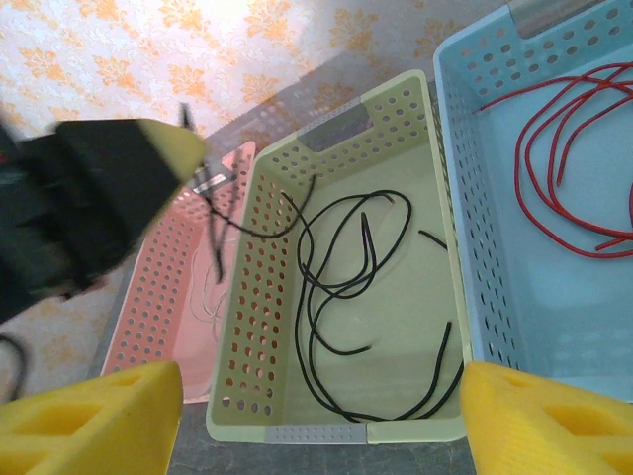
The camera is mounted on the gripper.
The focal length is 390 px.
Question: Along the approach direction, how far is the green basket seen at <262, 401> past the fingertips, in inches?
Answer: ~6.8 inches

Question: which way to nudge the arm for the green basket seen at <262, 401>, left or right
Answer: left

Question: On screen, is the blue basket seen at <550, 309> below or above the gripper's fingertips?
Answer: above

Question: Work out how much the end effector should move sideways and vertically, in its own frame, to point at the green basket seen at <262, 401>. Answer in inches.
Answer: 2.0 inches left, then 8.2 inches down

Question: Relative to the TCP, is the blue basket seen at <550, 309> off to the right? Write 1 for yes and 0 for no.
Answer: 1

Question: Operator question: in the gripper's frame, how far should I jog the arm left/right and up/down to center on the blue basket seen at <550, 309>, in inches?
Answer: 6.2 inches right, then 3.5 inches down

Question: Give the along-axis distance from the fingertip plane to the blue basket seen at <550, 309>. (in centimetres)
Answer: ~14.5 centimetres

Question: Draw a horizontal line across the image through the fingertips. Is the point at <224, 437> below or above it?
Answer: below

